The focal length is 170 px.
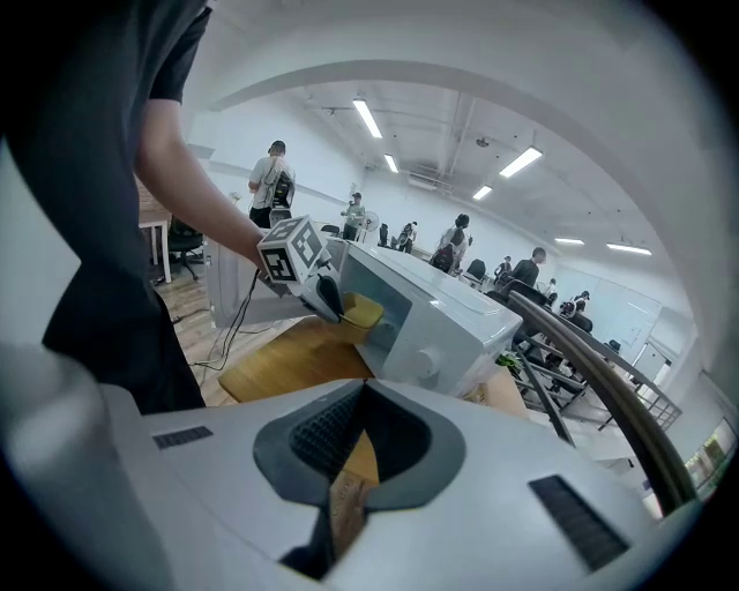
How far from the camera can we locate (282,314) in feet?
1.541

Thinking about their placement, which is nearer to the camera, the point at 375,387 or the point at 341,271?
the point at 375,387

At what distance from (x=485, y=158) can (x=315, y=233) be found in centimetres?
524.9

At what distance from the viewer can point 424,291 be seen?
0.926 ft

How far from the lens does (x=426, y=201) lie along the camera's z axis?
5.321 metres

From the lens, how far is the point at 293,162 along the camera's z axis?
303.8 centimetres

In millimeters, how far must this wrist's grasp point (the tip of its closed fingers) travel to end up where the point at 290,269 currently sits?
180

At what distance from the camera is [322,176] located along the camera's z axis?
401.6cm

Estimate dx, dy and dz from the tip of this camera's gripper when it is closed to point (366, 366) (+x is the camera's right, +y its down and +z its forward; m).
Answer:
(-0.004, 0.137, 0.318)

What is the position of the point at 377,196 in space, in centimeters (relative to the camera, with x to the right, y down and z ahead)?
(21.3, -334.4, 563.5)

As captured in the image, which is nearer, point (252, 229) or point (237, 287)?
point (252, 229)

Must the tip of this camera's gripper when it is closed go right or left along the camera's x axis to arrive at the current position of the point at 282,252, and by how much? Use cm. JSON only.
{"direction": "left", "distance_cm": 11.0}

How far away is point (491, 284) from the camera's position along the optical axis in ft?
17.514

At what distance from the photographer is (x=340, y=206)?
5.284 meters

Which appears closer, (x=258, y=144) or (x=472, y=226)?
(x=258, y=144)

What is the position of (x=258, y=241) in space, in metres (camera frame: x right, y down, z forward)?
(-0.184, -0.083, 0.250)

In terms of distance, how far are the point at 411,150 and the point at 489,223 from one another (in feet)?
11.362

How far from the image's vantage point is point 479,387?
0.455 meters

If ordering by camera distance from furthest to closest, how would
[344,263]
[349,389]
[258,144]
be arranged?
[258,144] > [344,263] > [349,389]

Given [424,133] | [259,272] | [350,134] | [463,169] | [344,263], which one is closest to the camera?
[259,272]

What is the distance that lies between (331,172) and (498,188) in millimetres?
5105

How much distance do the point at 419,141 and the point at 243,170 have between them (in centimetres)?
399.7

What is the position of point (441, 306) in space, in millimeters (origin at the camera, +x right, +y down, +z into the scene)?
(101, 20, 239)

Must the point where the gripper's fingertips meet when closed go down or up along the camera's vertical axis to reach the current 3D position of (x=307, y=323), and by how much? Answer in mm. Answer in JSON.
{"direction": "down", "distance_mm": 43}

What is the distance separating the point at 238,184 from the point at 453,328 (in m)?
3.584

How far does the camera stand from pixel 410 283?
1.008 ft

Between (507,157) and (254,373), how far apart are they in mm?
5234
